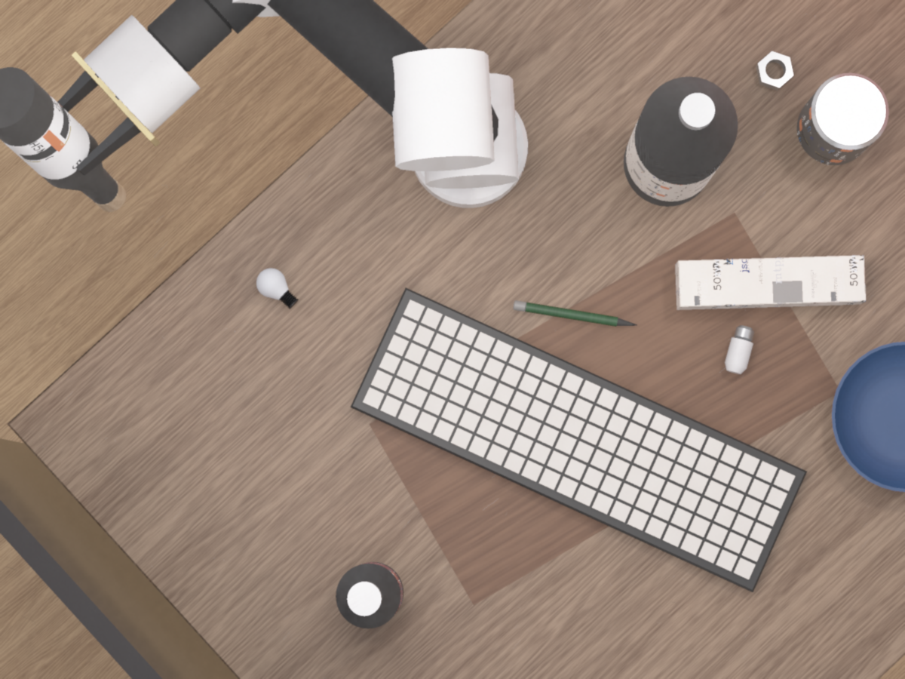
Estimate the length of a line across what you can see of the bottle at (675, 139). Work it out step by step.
True span ≈ 8.4 cm
Edge pixels: (637, 120), (721, 162)
Span in the image = √((721 - 637)² + (162 - 120)²) = 94 px
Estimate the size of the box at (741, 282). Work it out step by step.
True span ≈ 18.4 cm
Edge pixels: (675, 285), (864, 279)
Span in the image = √((864 - 675)² + (285 - 279)²) = 189 px
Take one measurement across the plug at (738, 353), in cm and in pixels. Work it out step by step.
True span ≈ 4.6 cm
Edge pixels: (733, 372), (746, 327)
Span in the image = √((746 - 733)² + (372 - 327)²) = 47 px
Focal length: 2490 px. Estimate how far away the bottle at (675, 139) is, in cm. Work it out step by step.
Distance = focal length × true span / span in the image = 2490 × 8.4 / 94 = 222.5 cm
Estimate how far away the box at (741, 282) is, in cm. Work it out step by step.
Distance = focal length × true span / span in the image = 2490 × 18.4 / 189 = 242.4 cm
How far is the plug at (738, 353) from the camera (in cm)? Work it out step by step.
Distance = focal length × true span / span in the image = 2490 × 4.6 / 47 = 243.7 cm
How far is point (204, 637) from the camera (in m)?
2.44
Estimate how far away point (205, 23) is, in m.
2.30
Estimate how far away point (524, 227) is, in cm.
246.9
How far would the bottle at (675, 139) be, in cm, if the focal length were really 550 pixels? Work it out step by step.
Distance = focal length × true span / span in the image = 550 × 8.4 / 94 = 49.1 cm
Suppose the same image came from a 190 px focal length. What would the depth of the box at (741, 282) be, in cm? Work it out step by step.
Distance = focal length × true span / span in the image = 190 × 18.4 / 189 = 18.5 cm
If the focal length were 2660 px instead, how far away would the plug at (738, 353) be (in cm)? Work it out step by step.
Distance = focal length × true span / span in the image = 2660 × 4.6 / 47 = 260.3 cm
